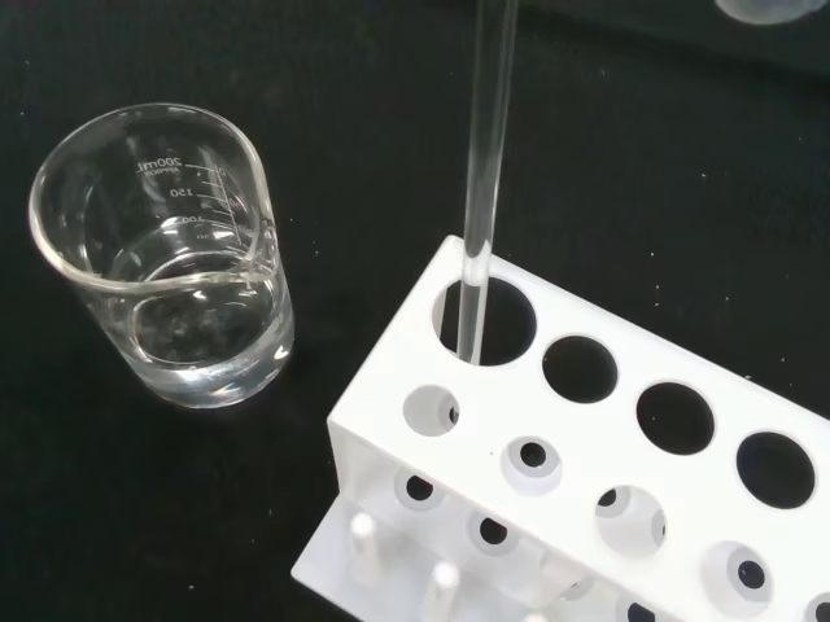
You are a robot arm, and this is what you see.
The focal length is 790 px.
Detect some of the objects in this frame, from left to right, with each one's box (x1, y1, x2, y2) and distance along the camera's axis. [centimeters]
glass beaker: [29, 104, 293, 408]; 28.5 cm
white test tube rack: [292, 237, 830, 622]; 21.0 cm

